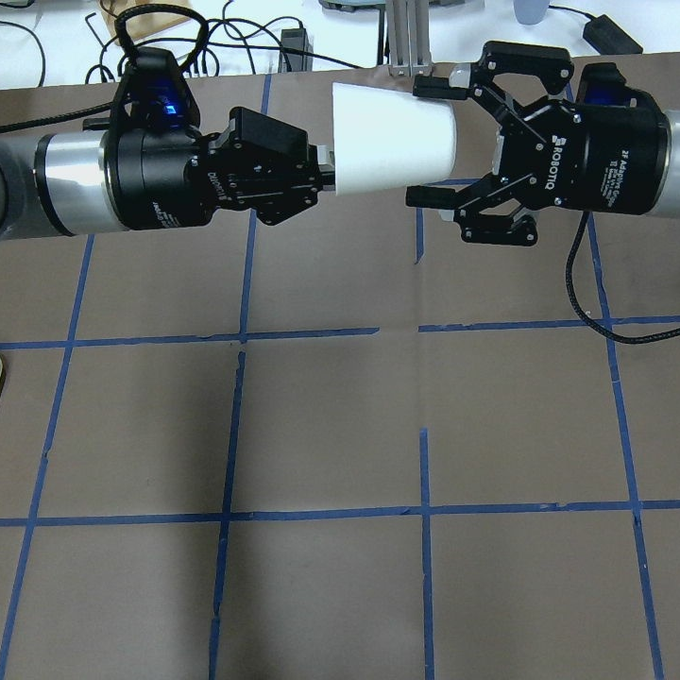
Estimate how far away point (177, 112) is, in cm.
53.0
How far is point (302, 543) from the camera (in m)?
0.778
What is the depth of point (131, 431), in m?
0.842
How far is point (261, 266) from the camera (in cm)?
94.1
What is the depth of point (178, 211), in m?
0.482
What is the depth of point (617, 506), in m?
0.773
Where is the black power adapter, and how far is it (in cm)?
(600, 31), 116.8 cm
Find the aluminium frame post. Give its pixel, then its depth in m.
(408, 21), 0.974 m
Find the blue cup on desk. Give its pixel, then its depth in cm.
(525, 11), 119.1 cm
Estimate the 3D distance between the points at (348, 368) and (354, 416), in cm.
6.7
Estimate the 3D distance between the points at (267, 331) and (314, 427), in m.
0.156
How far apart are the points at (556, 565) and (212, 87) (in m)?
0.900
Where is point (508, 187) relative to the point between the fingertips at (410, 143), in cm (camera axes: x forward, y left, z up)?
-0.1, -7.2, -3.3
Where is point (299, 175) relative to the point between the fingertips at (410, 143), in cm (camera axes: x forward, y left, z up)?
0.8, 8.2, -2.1
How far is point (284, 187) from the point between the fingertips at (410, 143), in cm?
10.4
